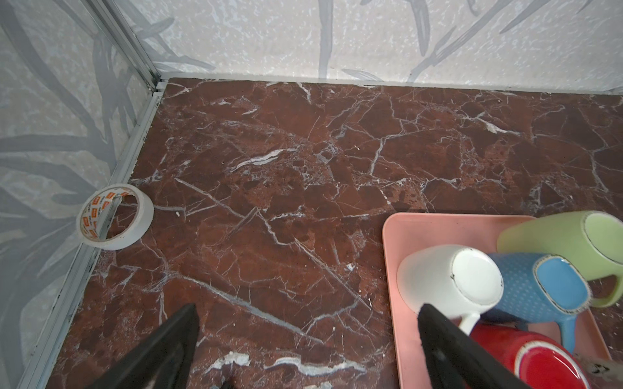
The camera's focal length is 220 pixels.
### Give three numbers, x, y, z, in cm: the position of the tape roll relative to the camera, with axes x right, y up, z backward.
[-33.0, -2.7, -33.3]

